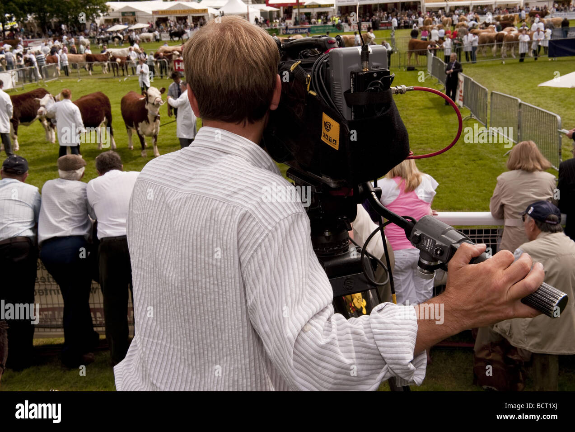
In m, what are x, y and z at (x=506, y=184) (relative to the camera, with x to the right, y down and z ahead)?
(2.32, -0.33, 6.08)

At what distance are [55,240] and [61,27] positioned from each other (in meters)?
72.1

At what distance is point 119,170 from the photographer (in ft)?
20.4

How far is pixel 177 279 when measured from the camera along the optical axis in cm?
156

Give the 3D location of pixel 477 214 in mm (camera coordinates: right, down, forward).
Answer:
(2005, -14, 6039)

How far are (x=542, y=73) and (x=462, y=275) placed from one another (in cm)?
2696

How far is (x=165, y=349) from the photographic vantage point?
66.2 inches

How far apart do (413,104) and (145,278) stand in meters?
19.7

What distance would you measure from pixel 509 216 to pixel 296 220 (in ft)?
16.4

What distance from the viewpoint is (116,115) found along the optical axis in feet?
71.5

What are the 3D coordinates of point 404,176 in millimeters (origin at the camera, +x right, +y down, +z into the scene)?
(1162, -389, 5666)

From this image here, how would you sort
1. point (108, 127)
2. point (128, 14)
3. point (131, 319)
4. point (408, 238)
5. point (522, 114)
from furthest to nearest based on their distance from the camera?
point (128, 14) → point (108, 127) → point (522, 114) → point (131, 319) → point (408, 238)

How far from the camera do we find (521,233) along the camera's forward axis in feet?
18.9

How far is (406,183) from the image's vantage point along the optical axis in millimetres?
5655

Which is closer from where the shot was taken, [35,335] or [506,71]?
[35,335]

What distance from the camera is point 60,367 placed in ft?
20.6

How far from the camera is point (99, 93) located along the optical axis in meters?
17.0

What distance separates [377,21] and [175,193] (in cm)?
5138

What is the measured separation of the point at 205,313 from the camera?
5.09 ft

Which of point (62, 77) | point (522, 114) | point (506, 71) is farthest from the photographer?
point (62, 77)

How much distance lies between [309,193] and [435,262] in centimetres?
50

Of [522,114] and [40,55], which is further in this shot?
[40,55]

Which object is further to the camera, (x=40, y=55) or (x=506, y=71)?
(x=40, y=55)
